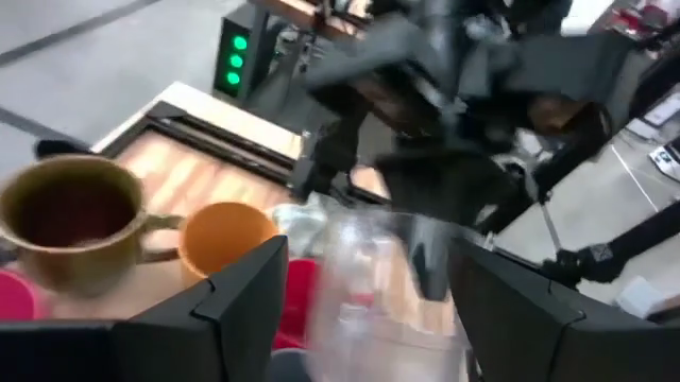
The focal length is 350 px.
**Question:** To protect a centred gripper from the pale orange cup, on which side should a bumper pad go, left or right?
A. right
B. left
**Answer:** B.

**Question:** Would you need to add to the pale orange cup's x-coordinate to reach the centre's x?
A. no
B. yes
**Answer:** B.

